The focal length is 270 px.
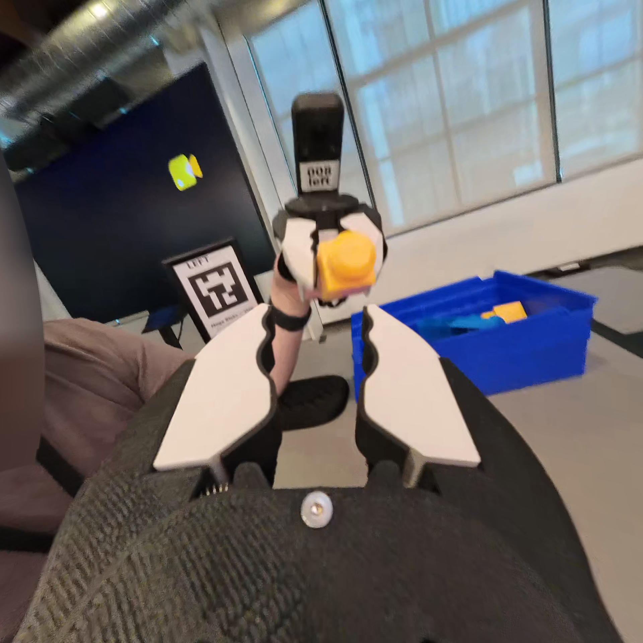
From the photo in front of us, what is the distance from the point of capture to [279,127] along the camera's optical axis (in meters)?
2.609

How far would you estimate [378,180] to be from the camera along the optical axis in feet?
8.608

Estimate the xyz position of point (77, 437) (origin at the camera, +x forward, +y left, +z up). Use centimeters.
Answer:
(31.3, 28.3, -13.5)

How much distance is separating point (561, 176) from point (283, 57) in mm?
2661

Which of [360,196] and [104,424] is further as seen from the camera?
[360,196]

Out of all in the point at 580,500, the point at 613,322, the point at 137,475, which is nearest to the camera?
the point at 137,475

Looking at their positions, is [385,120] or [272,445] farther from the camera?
[385,120]

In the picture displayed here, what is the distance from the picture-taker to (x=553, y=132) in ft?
7.403

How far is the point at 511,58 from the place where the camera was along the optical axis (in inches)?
84.68

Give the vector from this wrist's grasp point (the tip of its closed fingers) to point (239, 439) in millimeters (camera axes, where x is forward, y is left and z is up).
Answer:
(-79, 19, -36)

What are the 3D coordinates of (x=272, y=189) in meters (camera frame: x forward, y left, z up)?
(2.659, 0.484, 1.302)

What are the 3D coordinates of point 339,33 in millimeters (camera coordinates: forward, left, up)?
(2291, -149, 2448)

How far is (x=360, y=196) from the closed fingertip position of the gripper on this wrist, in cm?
285.8

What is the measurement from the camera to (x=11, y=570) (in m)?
0.245

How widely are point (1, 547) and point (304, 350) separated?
0.548m

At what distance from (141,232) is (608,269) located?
1.973 metres

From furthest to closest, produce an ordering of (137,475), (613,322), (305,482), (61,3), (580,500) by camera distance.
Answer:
(61,3), (613,322), (305,482), (580,500), (137,475)

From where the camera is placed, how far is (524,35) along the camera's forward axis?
82.47 inches

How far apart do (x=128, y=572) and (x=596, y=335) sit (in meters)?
0.562

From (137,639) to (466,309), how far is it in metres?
0.561

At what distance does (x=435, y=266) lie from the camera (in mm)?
2713

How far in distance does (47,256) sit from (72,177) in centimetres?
59.4

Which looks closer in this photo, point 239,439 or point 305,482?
point 239,439

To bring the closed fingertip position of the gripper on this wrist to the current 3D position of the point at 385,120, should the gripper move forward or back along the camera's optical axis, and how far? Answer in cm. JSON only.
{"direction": "forward", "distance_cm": 230.0}

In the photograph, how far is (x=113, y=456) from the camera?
0.208 feet

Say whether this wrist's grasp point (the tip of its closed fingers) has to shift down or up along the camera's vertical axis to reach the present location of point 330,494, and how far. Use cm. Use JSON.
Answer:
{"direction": "down", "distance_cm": 4.0}

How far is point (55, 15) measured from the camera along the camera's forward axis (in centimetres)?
216.4
